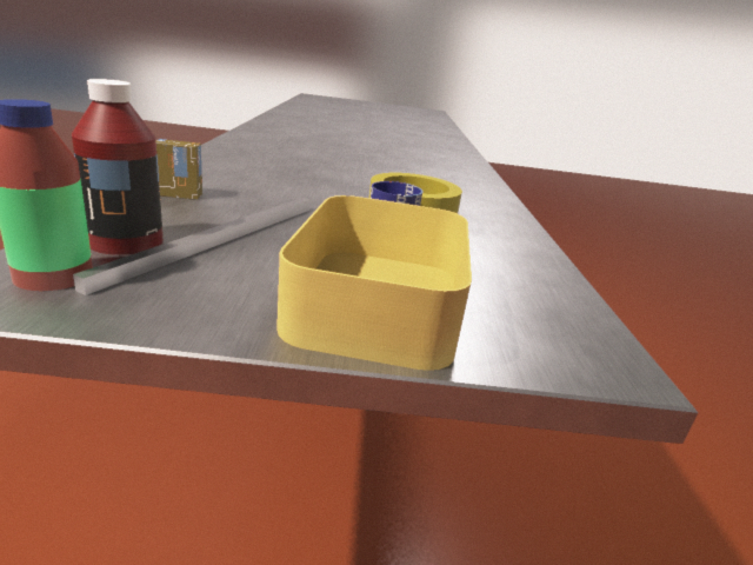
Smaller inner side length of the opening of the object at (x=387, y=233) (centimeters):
12.3
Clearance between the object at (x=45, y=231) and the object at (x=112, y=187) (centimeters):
2.3
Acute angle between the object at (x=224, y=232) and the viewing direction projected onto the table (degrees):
24
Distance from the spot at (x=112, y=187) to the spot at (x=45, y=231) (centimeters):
7.3
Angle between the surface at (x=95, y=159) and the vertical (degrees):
1
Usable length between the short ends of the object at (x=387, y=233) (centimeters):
17.0
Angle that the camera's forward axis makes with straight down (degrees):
65
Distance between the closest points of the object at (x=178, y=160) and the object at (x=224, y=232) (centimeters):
10.1
